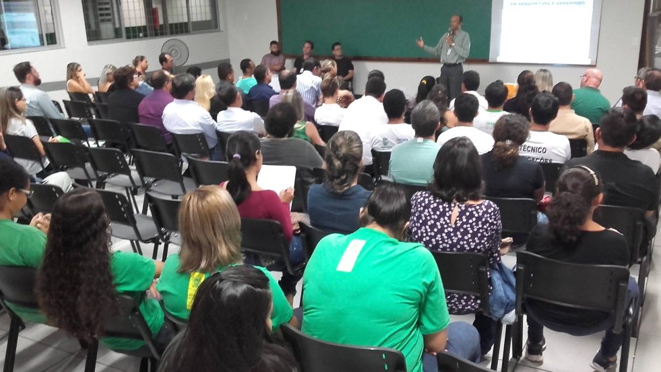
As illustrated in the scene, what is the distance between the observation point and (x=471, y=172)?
2469mm

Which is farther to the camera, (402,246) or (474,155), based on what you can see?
(474,155)

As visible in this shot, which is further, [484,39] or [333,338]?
[484,39]

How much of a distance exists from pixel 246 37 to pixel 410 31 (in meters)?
3.62

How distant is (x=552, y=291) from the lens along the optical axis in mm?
2310

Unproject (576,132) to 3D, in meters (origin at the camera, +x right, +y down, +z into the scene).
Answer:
(1.97, -0.43, 4.54)

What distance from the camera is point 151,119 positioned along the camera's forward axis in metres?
5.67

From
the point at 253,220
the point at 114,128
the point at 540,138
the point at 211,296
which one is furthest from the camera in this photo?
the point at 114,128

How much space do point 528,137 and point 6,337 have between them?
11.3 feet

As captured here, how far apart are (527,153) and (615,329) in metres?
1.91

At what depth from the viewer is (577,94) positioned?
556 centimetres

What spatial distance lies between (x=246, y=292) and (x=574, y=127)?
3985mm

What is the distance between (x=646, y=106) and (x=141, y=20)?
8.52 metres

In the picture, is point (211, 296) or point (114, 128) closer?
point (211, 296)

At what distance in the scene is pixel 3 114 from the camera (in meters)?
4.69

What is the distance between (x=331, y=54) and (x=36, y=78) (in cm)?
573

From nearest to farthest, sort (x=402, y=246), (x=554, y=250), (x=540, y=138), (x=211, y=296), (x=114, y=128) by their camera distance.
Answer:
(x=211, y=296)
(x=402, y=246)
(x=554, y=250)
(x=540, y=138)
(x=114, y=128)

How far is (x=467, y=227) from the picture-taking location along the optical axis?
240 centimetres

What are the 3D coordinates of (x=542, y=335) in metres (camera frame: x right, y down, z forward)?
(1.03, 0.73, 2.75)

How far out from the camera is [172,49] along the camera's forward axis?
10.3 m

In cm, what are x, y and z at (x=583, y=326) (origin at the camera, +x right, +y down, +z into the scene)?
(106, 59, 238)

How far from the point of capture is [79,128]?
532cm

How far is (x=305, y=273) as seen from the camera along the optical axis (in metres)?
1.95
